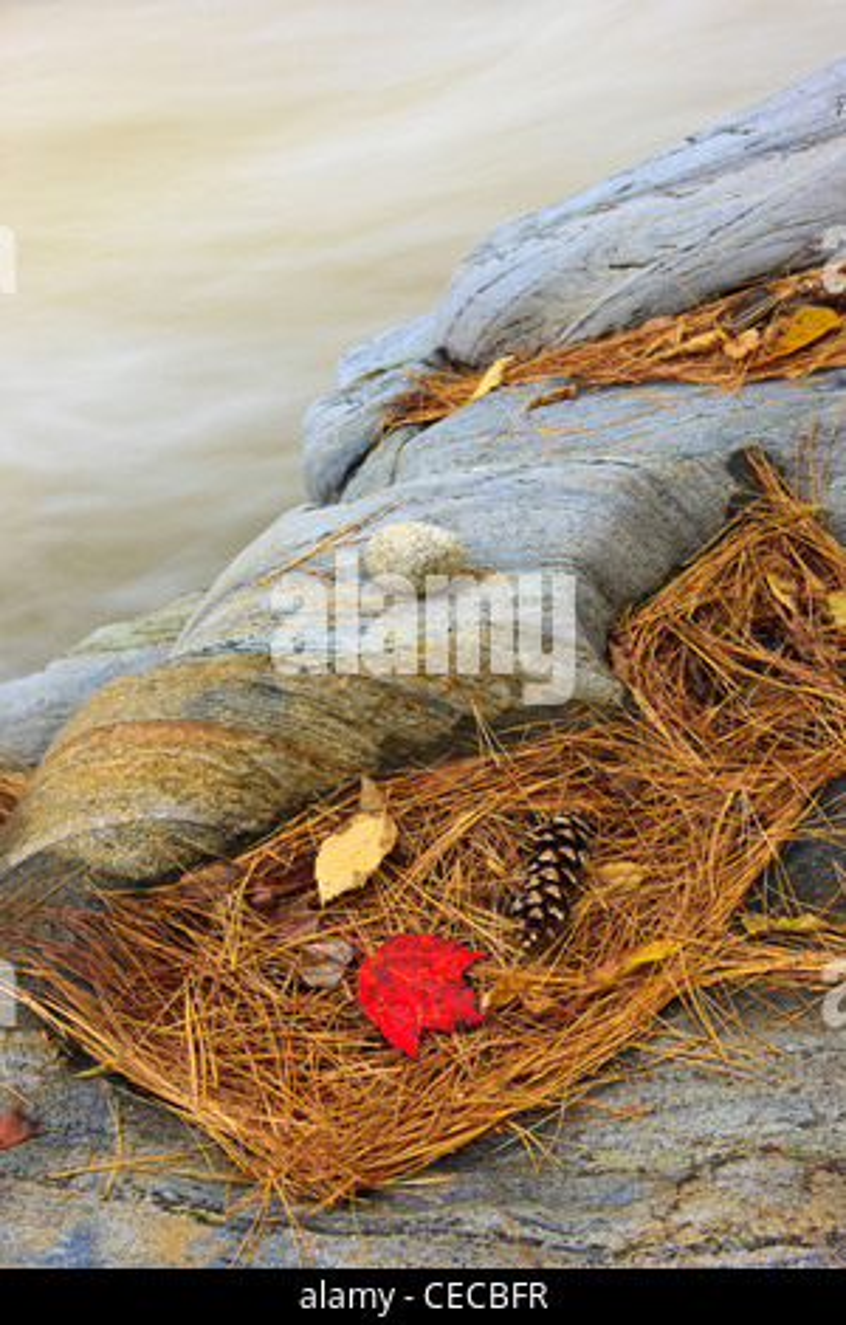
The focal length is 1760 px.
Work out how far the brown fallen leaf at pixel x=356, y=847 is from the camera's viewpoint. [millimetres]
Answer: 1230 mm.
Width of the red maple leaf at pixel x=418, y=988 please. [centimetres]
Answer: 8.3 cm.
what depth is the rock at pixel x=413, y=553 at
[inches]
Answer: 53.2 in.
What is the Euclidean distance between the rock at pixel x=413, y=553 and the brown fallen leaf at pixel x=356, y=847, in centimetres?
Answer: 24.8 cm.
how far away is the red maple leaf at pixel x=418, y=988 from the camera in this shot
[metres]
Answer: 1.141 m.
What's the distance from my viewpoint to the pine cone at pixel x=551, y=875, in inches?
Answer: 46.3 in.
